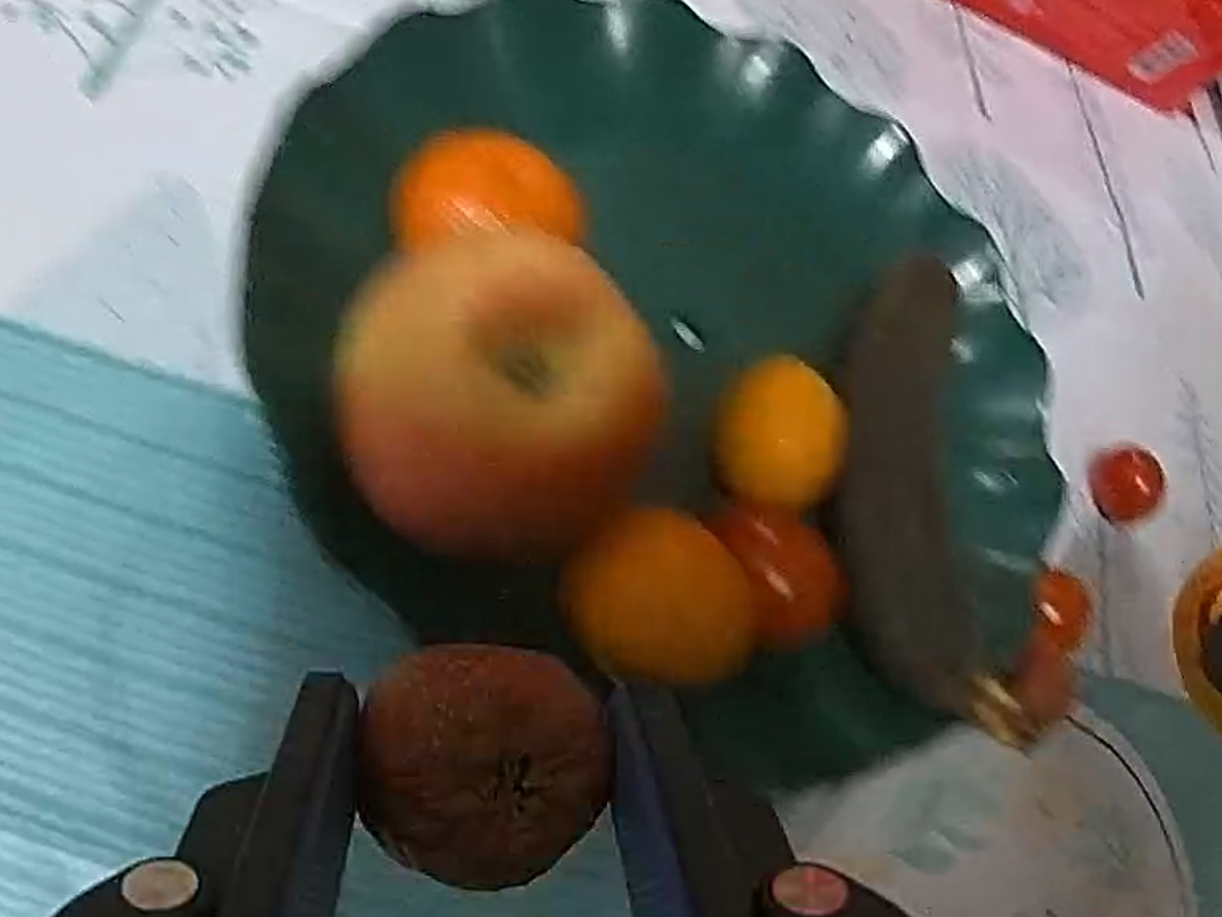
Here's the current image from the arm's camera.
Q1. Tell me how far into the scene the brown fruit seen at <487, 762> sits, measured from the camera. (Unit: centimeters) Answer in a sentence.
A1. The z-distance from the camera to the brown fruit seen at <487, 762> is 10.7 centimeters.

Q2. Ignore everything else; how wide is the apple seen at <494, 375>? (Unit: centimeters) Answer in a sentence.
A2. The apple seen at <494, 375> is roughly 6.6 centimeters across.

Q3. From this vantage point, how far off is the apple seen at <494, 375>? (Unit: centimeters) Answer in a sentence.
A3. From the viewpoint of this photo, the apple seen at <494, 375> is 18.1 centimeters away.

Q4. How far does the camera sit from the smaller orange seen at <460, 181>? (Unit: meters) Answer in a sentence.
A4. The camera sees the smaller orange seen at <460, 181> at a depth of 0.222 meters.

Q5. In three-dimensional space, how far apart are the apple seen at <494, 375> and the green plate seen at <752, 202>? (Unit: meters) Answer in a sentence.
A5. Between the apple seen at <494, 375> and the green plate seen at <752, 202>, the distance is 0.156 meters.

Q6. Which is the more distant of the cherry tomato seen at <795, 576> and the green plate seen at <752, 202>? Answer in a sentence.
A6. In this photo, of the cherry tomato seen at <795, 576> and the green plate seen at <752, 202>, the more distant one is the green plate.

